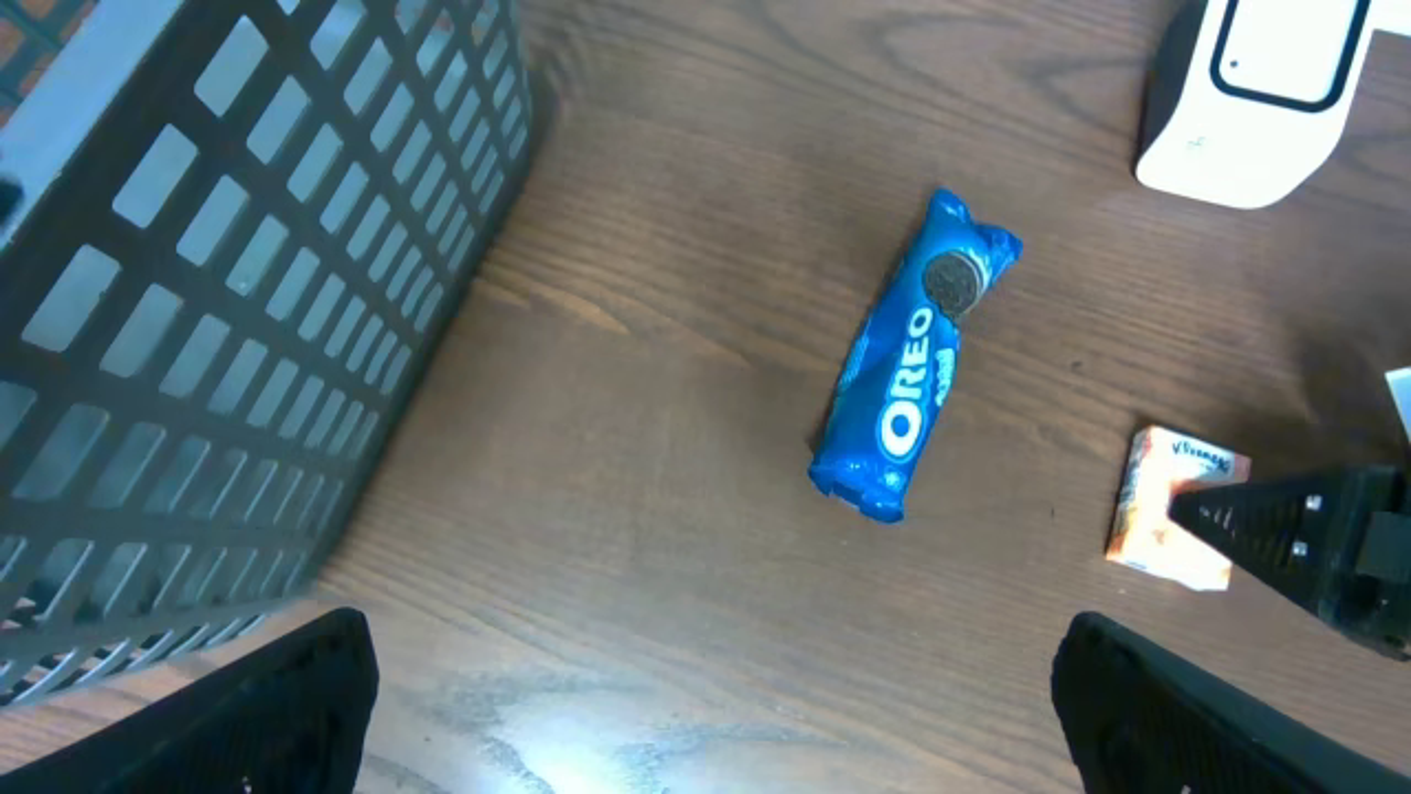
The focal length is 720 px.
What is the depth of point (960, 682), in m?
0.372
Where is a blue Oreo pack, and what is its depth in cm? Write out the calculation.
Pixel: (898, 373)
Edges: (863, 333), (953, 374)
Span in the image = sqrt((953 - 863)^2 + (374 - 333)^2) = 99 px
True span: about 5.6 cm
Depth = focal length * true span / span in the image = 720 * 5.6 / 99 = 40.7 cm
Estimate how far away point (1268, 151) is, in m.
0.400
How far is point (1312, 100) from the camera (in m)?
0.390
